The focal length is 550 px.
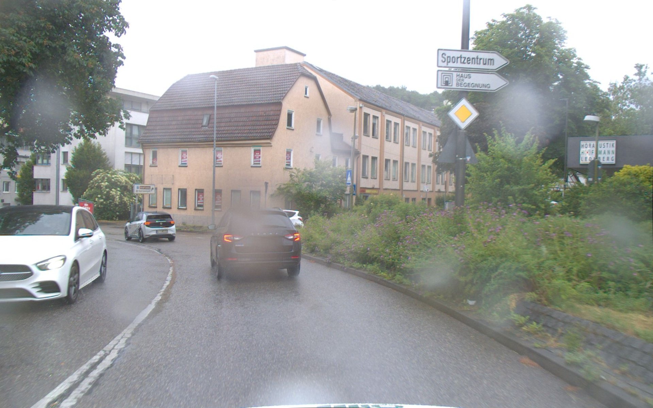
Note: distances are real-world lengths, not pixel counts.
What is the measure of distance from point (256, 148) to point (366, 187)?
1453cm

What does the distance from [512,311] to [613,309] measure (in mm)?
1396

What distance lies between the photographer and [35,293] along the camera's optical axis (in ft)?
27.2

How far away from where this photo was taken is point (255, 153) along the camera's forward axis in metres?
39.6

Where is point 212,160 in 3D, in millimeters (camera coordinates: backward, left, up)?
(-41558, 9046, 2864)

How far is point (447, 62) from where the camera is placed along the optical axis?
10.1 metres

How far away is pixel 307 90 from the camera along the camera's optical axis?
138 feet

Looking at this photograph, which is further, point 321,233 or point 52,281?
point 321,233

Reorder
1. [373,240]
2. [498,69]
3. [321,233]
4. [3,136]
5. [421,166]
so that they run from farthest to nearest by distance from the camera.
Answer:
[421,166], [3,136], [321,233], [373,240], [498,69]

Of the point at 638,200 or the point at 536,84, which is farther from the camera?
the point at 536,84

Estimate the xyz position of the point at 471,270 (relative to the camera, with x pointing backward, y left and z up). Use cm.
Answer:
(-785, -199, -95)

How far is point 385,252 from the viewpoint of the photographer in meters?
11.2

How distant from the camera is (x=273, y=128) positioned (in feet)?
127

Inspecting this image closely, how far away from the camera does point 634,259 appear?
22.3 ft

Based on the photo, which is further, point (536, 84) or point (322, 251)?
point (536, 84)

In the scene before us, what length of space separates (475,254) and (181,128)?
39.4 metres

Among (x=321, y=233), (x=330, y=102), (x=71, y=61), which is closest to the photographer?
(x=71, y=61)

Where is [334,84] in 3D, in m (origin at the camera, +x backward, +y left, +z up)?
(-50.73, -0.25, 10.22)

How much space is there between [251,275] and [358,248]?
306 cm

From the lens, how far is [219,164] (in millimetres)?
41242

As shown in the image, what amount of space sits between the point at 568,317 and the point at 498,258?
1565 mm

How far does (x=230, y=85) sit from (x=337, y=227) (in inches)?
1180

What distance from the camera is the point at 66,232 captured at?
10505 mm
